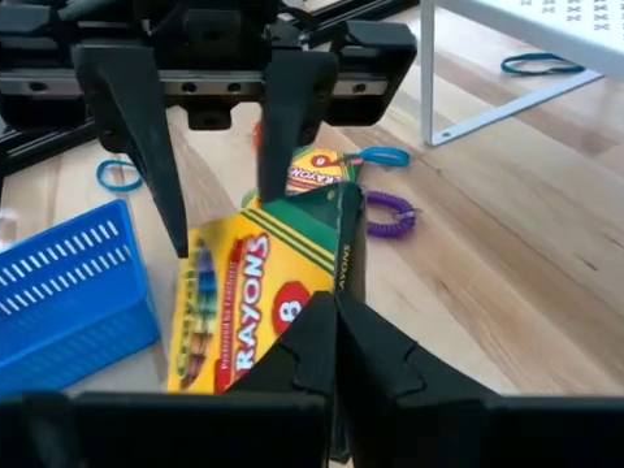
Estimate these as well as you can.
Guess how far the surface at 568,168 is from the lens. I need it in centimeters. 33.7 cm
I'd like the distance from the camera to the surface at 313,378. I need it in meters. 0.063 m
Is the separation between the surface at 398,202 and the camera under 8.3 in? no
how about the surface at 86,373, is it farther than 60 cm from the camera no
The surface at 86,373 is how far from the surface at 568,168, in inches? 15.1 in
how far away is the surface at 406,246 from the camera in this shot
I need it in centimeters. 31.3 cm
